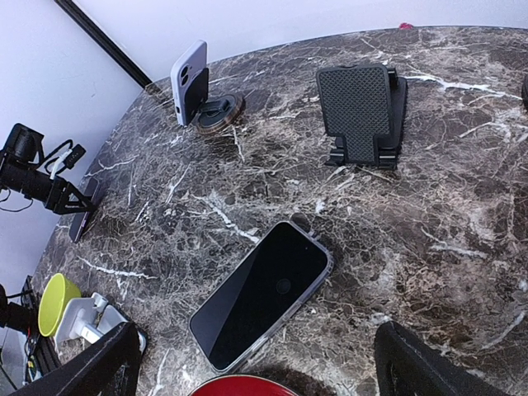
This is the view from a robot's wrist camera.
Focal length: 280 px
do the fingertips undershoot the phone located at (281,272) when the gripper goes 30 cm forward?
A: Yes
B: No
B
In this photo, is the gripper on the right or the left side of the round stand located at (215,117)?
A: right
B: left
A
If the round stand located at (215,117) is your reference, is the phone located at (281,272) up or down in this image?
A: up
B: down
B
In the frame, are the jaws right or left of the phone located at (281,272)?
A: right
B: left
B
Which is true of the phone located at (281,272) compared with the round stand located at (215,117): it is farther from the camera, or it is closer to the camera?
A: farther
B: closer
B
